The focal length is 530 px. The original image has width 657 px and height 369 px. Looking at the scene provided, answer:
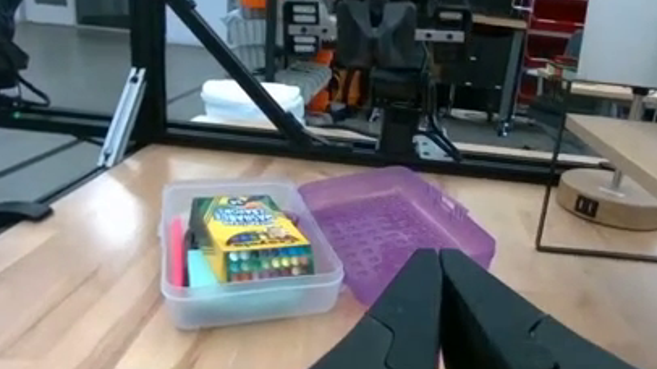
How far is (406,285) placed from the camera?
0.279 ft

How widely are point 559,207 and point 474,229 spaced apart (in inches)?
9.67

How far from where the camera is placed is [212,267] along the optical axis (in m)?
0.406

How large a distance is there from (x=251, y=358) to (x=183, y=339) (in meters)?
0.052

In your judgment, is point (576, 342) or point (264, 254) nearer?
point (576, 342)

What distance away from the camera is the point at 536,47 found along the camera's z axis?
378.0 centimetres

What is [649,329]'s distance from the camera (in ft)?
1.317

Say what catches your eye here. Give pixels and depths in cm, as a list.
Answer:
- case (253,288): 37.9 cm
- crayon box (250,237): 42.0 cm

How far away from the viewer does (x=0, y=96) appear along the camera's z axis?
80.5 centimetres

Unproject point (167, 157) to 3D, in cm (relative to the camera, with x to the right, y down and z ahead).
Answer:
(-21.3, -3.6, 72.7)

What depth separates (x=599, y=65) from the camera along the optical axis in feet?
1.879

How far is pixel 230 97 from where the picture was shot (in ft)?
6.879

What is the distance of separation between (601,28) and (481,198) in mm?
246

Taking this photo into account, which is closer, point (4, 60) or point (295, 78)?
point (4, 60)

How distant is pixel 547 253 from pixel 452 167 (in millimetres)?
235

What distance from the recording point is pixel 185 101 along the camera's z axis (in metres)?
4.077

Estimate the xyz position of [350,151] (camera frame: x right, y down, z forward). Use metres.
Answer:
(0.033, -0.047, 0.745)
